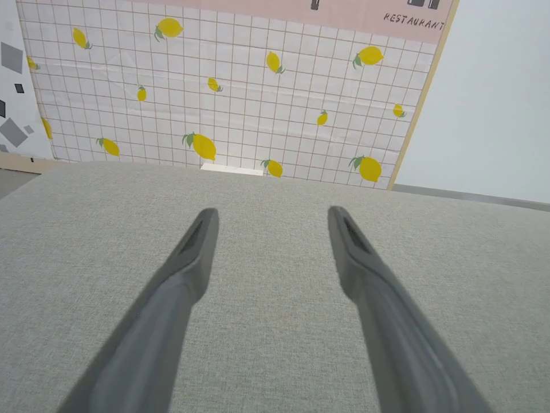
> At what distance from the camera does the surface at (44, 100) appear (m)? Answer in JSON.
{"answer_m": 0.871}
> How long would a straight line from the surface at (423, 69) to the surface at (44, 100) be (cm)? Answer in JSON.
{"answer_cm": 121.8}
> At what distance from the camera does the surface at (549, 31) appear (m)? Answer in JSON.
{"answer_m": 0.887}
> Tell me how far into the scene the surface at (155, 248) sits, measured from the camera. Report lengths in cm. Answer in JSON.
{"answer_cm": 28.6}
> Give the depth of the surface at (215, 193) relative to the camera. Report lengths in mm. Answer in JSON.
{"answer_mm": 395}
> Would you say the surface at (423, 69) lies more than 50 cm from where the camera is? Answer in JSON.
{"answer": true}
